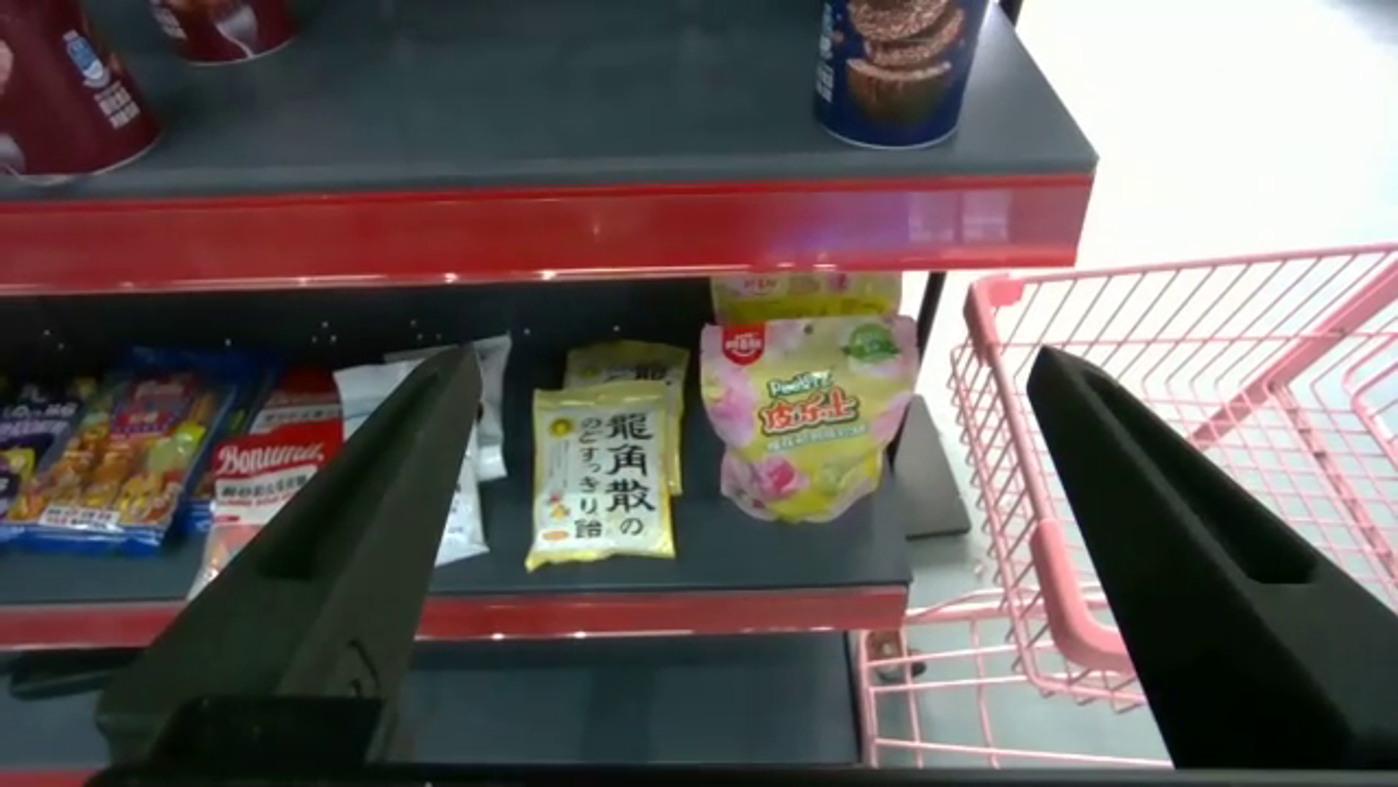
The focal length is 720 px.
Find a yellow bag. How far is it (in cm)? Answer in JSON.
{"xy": [599, 423], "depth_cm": 70.8}
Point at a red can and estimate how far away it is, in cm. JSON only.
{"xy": [79, 127], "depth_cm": 30.0}
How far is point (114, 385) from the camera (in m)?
0.753
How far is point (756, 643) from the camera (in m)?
1.004
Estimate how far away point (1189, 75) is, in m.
1.907
